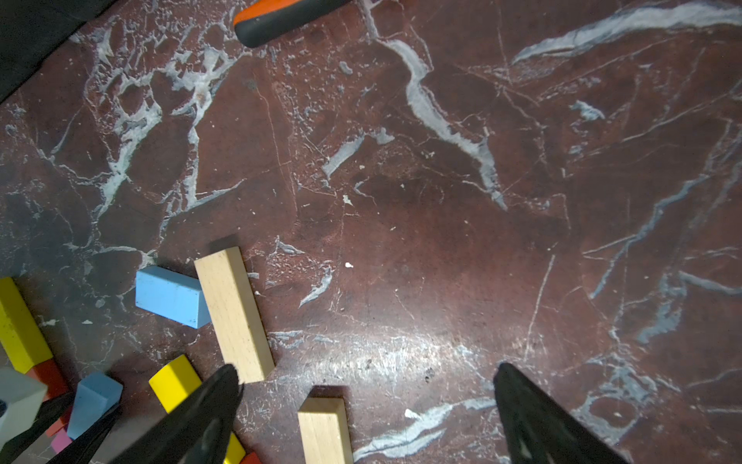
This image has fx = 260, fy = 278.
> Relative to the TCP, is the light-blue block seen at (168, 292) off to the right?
nope
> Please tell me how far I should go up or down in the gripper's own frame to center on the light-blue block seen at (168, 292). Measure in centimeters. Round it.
down by 4
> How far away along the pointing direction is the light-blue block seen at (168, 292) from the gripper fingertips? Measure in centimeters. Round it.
9
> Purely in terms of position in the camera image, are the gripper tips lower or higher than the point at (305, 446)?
higher
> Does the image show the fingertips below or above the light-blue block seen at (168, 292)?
below
